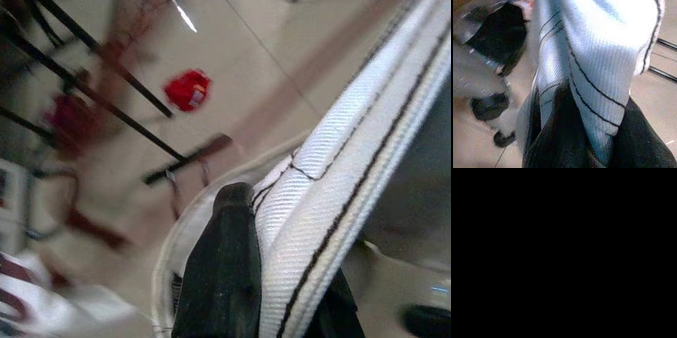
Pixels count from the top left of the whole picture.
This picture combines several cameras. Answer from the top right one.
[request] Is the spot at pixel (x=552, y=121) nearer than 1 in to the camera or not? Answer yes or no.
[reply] no
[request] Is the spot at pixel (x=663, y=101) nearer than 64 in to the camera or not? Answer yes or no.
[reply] yes
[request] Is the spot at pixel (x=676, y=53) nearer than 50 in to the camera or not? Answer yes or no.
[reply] yes
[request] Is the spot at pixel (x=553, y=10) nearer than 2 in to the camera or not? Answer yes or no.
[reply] no
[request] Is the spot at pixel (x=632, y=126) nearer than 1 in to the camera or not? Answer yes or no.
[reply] no
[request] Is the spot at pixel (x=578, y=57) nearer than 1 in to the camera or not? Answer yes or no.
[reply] no
